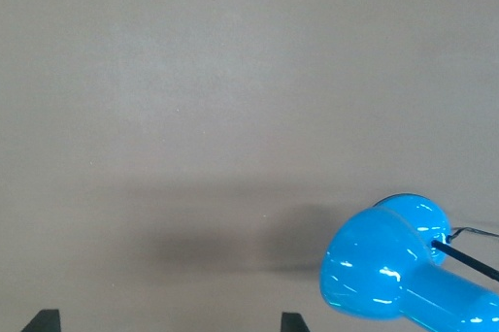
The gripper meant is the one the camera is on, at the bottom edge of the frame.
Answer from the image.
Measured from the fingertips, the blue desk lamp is 24.6 centimetres away.
